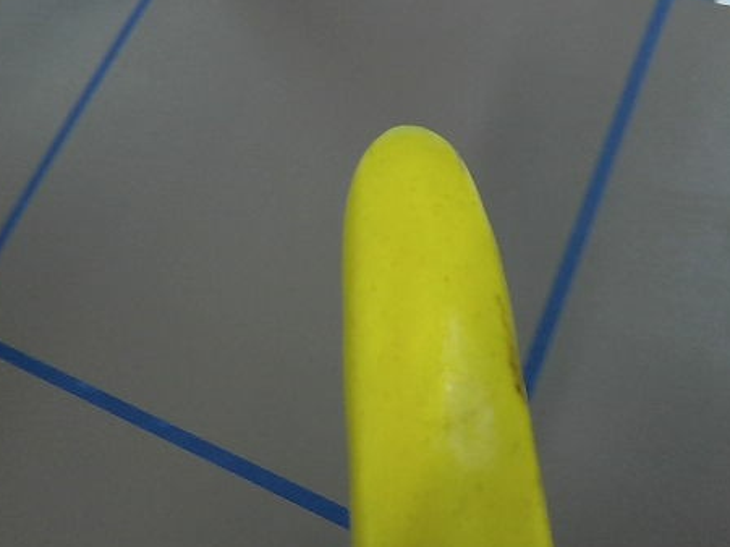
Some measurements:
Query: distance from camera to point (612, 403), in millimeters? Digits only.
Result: 424
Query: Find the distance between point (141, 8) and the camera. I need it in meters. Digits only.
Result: 0.679
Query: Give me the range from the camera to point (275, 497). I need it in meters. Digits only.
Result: 0.463
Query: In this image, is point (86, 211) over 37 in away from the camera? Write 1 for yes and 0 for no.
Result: 0
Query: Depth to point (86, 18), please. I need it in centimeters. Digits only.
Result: 69.1
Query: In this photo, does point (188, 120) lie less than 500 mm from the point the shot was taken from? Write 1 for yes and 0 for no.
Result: 0
